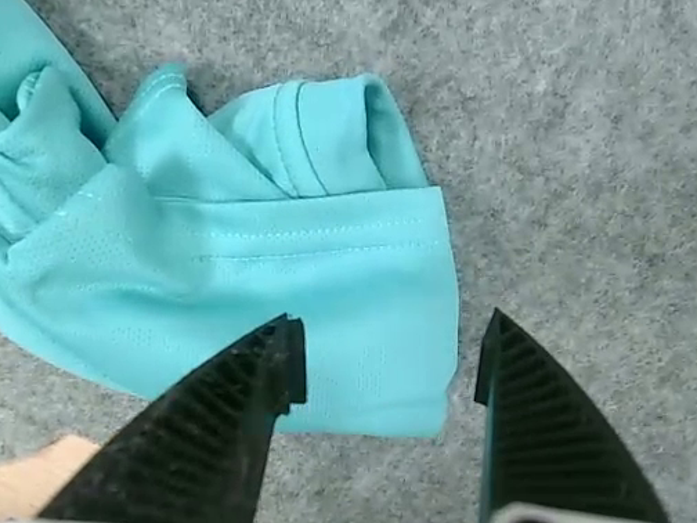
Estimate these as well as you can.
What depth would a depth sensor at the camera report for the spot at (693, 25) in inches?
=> 7.8 inches or so.
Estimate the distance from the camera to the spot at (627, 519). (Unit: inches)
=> The camera is 3.1 inches from the spot at (627, 519).
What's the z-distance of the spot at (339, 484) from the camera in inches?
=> About 9.4 inches.
